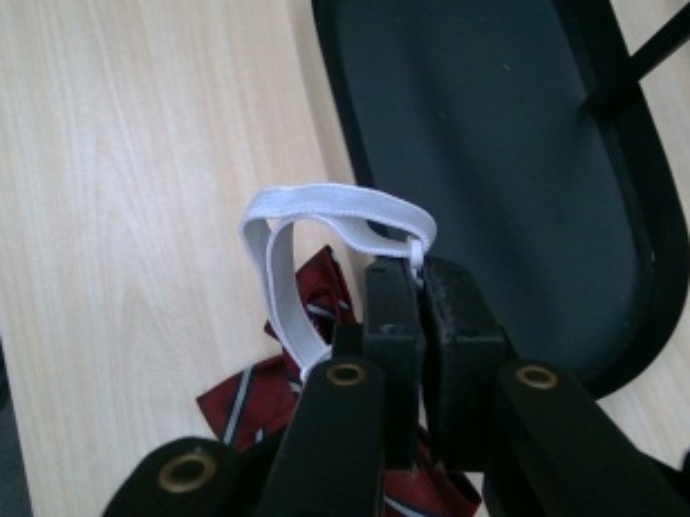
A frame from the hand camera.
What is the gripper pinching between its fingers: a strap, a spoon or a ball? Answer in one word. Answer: Strap
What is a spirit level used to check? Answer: A spirit level is used to check whether a surface is perfectly horizontal or vertical.
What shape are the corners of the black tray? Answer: The corners of the tray are rounded.
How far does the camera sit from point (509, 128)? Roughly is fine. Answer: The camera is separated from point (509, 128) by 11 in.
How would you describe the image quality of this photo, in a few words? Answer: Slightly soft and grainy
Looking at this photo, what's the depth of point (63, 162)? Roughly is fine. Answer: Point (63, 162) lies at roughly 11 in from the camera.
